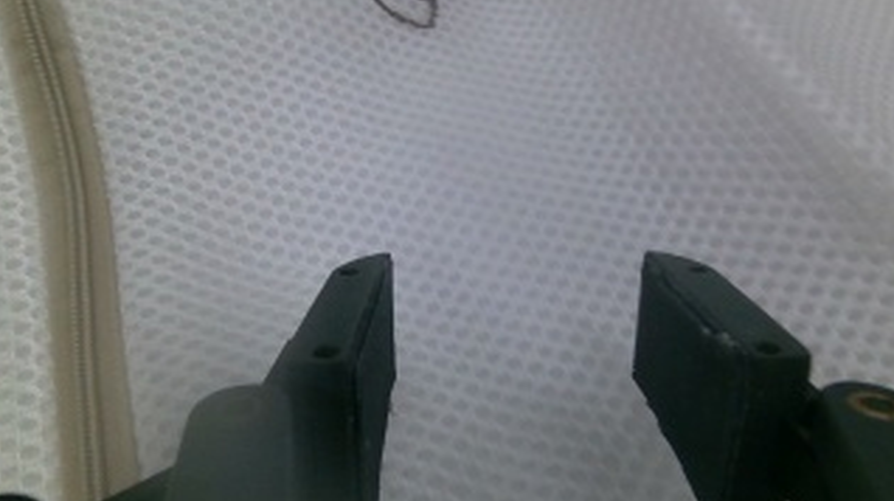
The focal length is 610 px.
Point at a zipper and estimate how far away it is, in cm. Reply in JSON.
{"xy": [54, 113], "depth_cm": 16.6}
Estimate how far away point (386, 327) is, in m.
0.09
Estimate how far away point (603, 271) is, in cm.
14.8
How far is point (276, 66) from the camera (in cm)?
17.5
